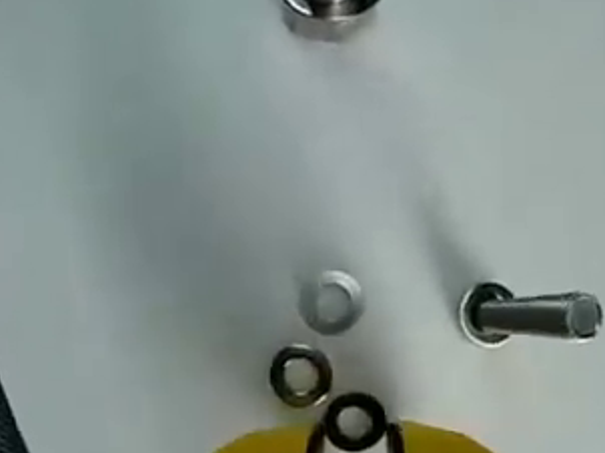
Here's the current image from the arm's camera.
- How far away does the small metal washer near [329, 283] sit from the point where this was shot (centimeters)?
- I'd say 12.9 centimeters.
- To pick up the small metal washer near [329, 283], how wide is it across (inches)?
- Probably around 0.7 inches.
